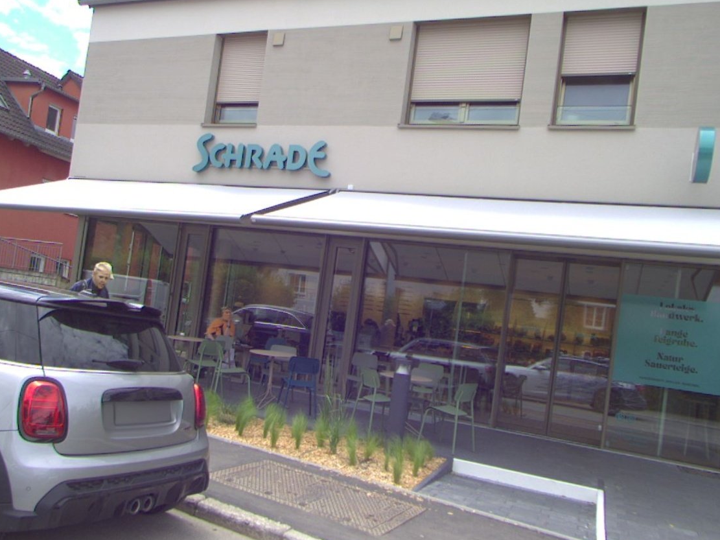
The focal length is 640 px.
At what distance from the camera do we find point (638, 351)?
9.29 metres

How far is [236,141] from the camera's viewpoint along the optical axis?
11.7 m

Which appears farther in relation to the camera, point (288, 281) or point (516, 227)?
point (288, 281)

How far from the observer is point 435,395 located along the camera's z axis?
9.34 m

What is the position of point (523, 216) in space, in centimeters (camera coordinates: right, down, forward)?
(221, -69, 885)

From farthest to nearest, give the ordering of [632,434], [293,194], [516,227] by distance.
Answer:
[293,194]
[632,434]
[516,227]

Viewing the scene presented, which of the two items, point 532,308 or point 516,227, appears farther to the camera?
point 532,308

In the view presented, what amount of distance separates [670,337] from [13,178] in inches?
842

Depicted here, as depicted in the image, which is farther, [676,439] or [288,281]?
[288,281]

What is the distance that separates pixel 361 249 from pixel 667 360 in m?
4.83

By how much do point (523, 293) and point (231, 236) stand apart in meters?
7.26

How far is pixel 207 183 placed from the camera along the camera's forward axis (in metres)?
11.8

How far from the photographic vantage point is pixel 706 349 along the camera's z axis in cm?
900

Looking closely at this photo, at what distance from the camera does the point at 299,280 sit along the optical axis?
18.9 meters

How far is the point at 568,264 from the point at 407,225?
11.8 ft

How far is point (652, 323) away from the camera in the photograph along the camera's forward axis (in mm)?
9233

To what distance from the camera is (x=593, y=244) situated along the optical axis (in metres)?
6.70

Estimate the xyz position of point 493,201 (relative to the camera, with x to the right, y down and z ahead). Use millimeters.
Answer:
(1969, -962, 9712)

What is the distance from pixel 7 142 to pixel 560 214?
65.9 ft

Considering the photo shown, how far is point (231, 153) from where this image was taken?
1161 cm

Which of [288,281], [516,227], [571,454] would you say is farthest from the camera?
[288,281]

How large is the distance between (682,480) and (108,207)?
8242 mm

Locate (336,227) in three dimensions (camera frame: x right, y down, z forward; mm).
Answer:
(-287, -488, 7664)
